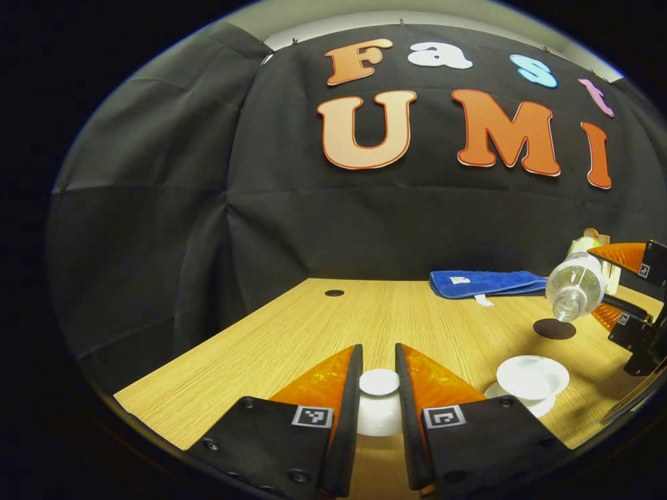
- Find the depth of the surface at (253, 332). (in cm) Round it.
- 38 cm.
- What distance separates the white teacup lid near (379, 400) from the camera (cm)? Round it.
- 8 cm.
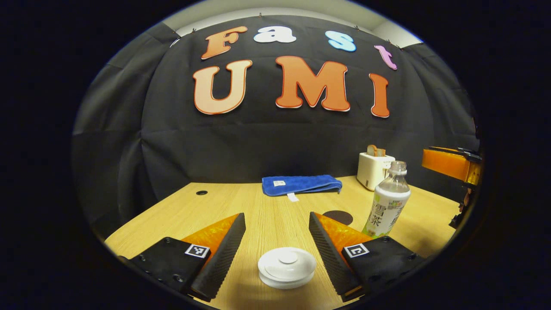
- Find the depth of the surface at (161, 125). (in cm) Round it.
- 52 cm.
- What distance separates the green-and-white label near (387, 202) from the camera (cm)? Round it.
- 13 cm.
